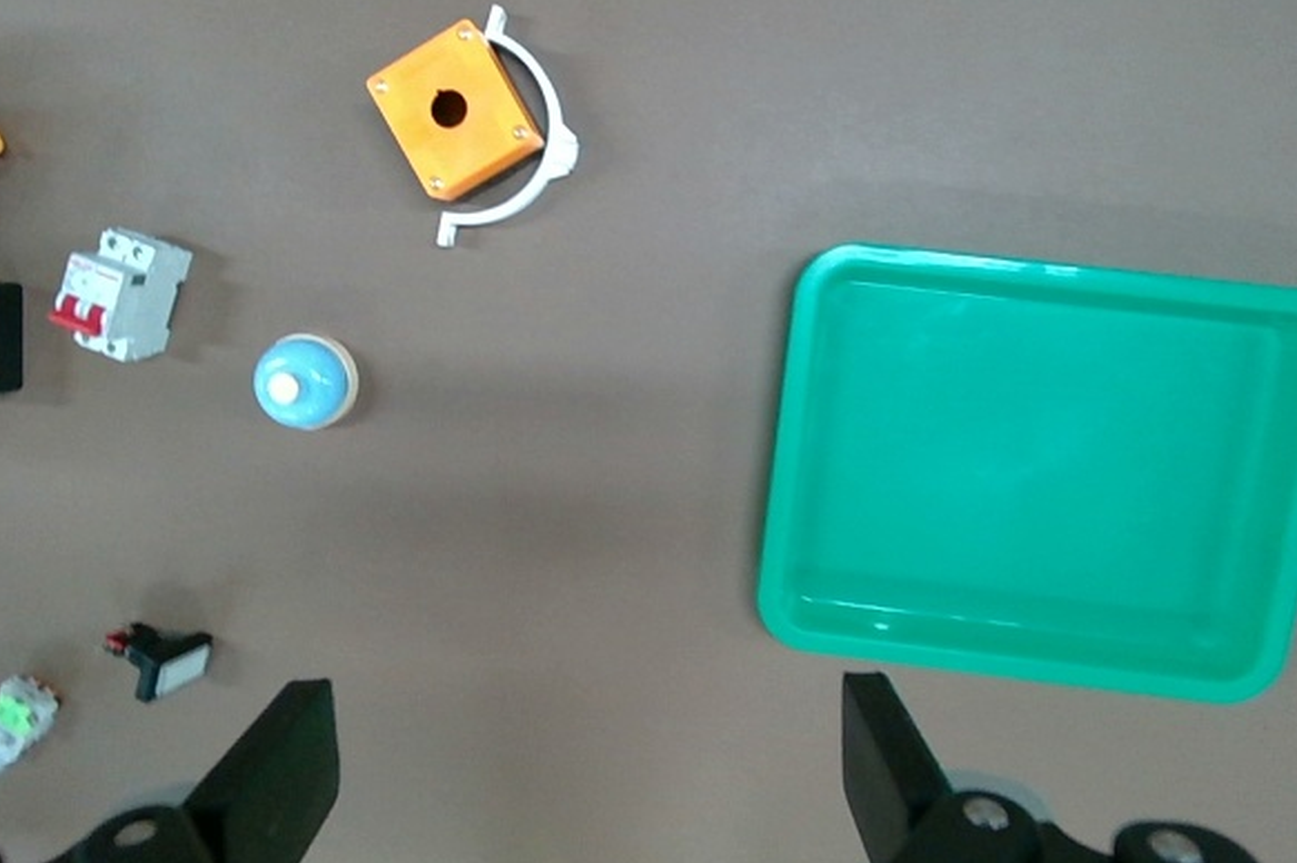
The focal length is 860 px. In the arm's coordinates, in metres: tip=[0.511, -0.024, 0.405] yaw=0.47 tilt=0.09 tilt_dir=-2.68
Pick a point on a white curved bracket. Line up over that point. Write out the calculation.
White curved bracket: pixel (559, 156)
Where the gripper would land: (681, 395)
Offset right in the picture: about -0.075 m
Offset up in the picture: about 0.154 m
Picture right, in the arm's axes = (cos(yaw), sin(yaw)) = (cos(0.47), sin(0.47)) = (0.892, 0.453)
Picture up, in the arm's axes = (-sin(yaw), cos(yaw)) = (-0.453, 0.892)
Move = offset right * picture right + offset up * picture up = -0.075 * (0.892, 0.453) + 0.154 * (-0.453, 0.892) = (-0.137, 0.103) m
Goal = tip + move = (0.511, -0.024) + (-0.137, 0.103) = (0.374, 0.079) m
Length of the move = sqrt((-0.137)^2 + 0.103^2) = 0.171 m
Lined up before the move (within 0.02 m)? 0.171 >= 0.02, so no
